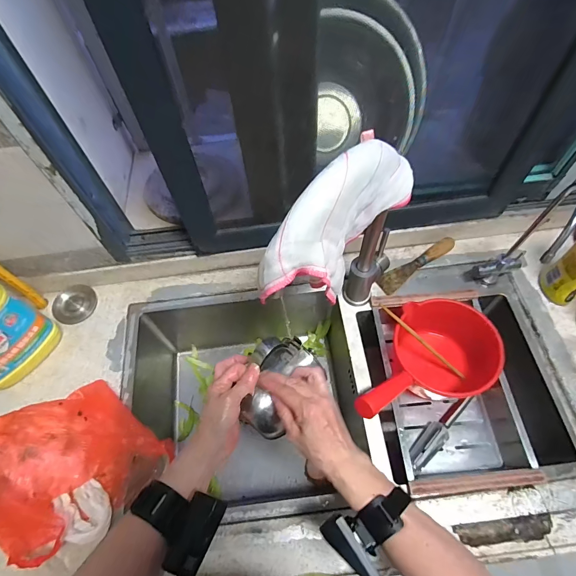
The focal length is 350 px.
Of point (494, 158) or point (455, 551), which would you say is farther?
point (494, 158)

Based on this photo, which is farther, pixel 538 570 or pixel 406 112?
pixel 538 570

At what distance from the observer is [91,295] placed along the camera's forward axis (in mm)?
699

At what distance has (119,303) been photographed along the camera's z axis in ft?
2.28

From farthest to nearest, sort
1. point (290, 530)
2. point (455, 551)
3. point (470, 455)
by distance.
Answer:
point (470, 455), point (290, 530), point (455, 551)

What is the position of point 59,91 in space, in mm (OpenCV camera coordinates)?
(-366, -309, 600)

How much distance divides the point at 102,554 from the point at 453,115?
99.8 cm

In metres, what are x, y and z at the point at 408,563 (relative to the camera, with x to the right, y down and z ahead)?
(0.118, 0.271, 0.314)

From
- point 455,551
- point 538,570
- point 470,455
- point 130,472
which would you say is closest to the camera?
point 455,551

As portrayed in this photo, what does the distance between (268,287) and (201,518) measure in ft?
0.77

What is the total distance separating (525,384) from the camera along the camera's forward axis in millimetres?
629

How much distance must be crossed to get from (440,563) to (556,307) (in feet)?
1.84

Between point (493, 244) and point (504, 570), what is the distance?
1.17 metres

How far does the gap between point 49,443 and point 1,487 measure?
0.08 metres

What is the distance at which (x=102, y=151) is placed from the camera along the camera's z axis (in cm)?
72.1

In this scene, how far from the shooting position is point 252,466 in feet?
2.38

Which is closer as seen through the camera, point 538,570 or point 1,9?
point 1,9

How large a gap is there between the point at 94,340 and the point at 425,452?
25.14 inches

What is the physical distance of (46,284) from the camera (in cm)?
68.7

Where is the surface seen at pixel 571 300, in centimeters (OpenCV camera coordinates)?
(53.5, 2.9, 65.8)

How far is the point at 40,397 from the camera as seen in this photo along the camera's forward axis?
60.3 centimetres

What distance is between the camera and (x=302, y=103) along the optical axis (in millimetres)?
501

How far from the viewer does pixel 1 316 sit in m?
0.53
